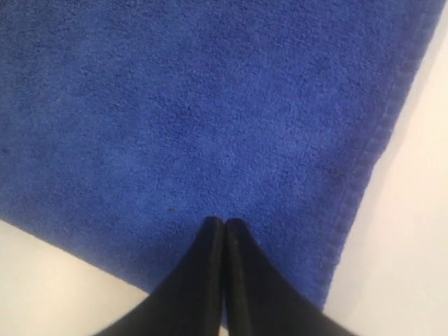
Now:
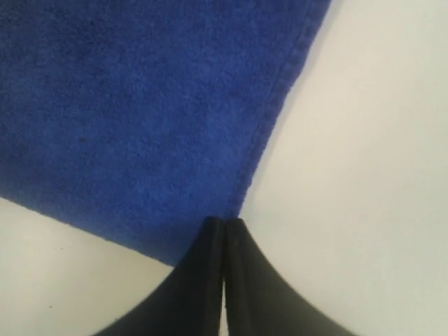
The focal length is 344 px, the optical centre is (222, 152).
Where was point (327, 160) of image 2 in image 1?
[390, 287]
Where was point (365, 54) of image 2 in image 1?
[431, 189]
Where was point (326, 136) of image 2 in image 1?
[389, 263]
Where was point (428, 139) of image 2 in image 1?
out of view
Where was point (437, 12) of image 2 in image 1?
out of view
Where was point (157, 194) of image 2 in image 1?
hidden
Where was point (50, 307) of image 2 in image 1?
out of view
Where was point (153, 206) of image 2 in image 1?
hidden
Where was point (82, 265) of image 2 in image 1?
out of view
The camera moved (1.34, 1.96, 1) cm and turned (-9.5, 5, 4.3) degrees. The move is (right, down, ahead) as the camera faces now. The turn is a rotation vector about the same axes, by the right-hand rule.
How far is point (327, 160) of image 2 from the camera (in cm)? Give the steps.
In image 1: (390, 287)
Lens distortion: small
Without the rotation = (390, 287) rotated by (9.5, -5, -4.3) degrees = (354, 210)
Disparity in y = 210 - 160 = 50 px
Pixels from centre = 210 - 152 = 58 px
Depth = (focal length × move down - pixels from centre × move ahead) / disparity = (344 × 1.96 - 58 × 1) / 50 = (674.24 - 58) / 50 = 616.24 / 50 = 12.3 cm
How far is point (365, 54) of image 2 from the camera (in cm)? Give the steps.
In image 1: (431, 189)
Lens distortion: small
Without the rotation = (431, 189) rotated by (9.5, -5, -4.3) degrees = (392, 117)
Disparity in y = 117 - 54 = 63 px
Pixels from centre = 117 - 152 = -35 px
Depth = (focal length × move down - pixels from centre × move ahead) / disparity = (344 × 1.96 - (-35) × 1) / 63 = (674.24 - (-35)) / 63 = 709.24 / 63 = 11.3 cm
